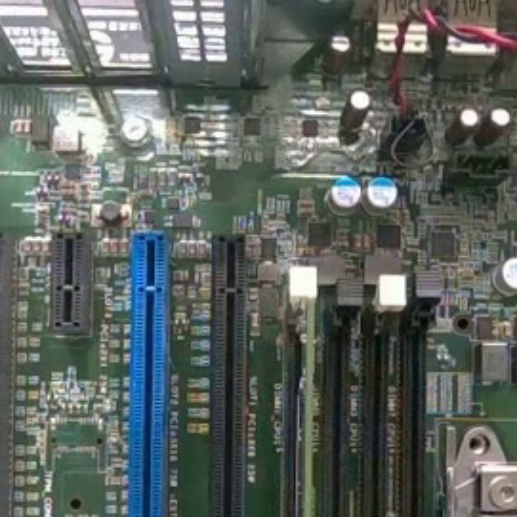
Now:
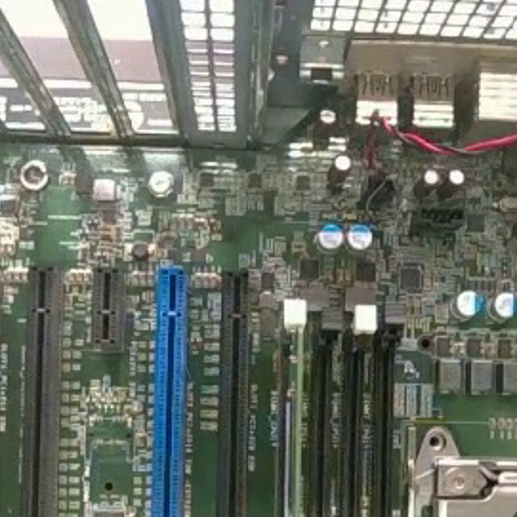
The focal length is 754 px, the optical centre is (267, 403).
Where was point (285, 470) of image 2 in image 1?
[293, 481]
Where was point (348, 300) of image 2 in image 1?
[367, 271]
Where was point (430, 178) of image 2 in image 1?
[468, 119]
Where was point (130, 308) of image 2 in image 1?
[99, 283]
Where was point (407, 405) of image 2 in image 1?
[441, 399]
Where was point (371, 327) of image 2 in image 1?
[398, 302]
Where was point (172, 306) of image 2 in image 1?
[151, 279]
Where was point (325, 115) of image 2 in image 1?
[338, 42]
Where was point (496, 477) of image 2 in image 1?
out of view
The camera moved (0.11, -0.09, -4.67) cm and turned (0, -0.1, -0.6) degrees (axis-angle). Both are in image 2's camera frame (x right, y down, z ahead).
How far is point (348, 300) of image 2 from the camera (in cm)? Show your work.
Same point in image 1: (367, 271)
Lens distortion: small
Without the rotation = (367, 271) rotated by (0, 0.1, 0.6) degrees = (370, 272)
Shift in y = 272 - 300 = -28 px
Pixels from centre = 272 - 403 = -131 px
Depth = (focal length * move down - pixels from centre * move ahead) / shift = (754 * (-0.09) - (-131) * (-4.67)) / (-28) = (-67.86 - 611.77) / (-28) = -679.63 / (-28) = 24.3 cm
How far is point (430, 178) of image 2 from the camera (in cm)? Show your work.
Same point in image 1: (468, 119)
Lens distortion: small
Without the rotation = (468, 119) rotated by (0, 0.1, 0.6) degrees = (472, 121)
Shift in y = 121 - 178 = -57 px
Pixels from centre = 121 - 403 = -282 px
Depth = (focal length * move down - pixels from centre * move ahead) / shift = (754 * (-0.09) - (-282) * (-4.67)) / (-57) = (-67.86 - 1316.94) / (-57) = -1384.8 / (-57) = 24.3 cm
